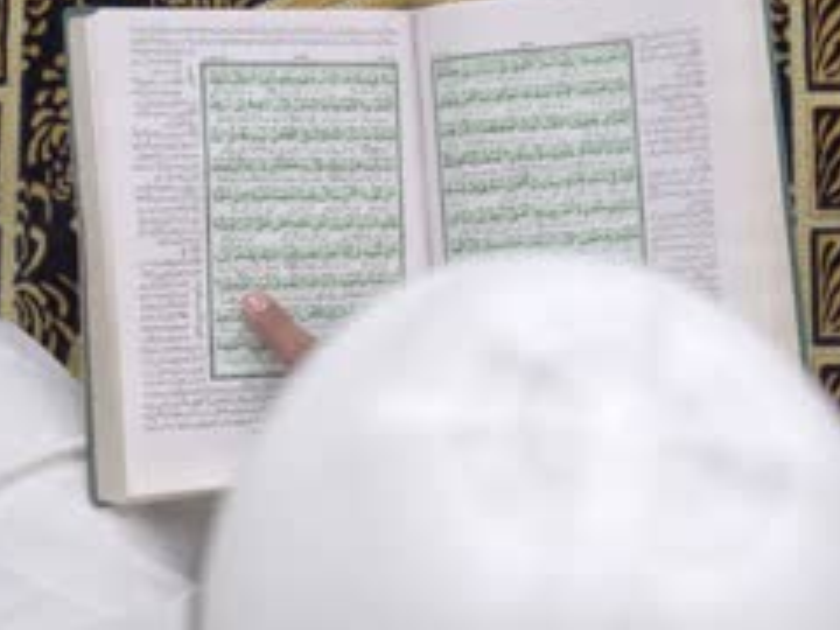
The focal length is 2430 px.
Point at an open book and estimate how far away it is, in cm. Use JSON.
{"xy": [397, 176], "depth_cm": 142.4}
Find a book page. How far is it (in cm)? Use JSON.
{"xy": [239, 211], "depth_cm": 140.7}
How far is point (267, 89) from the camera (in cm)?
141.4
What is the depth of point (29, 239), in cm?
156.6
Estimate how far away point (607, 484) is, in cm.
90.3
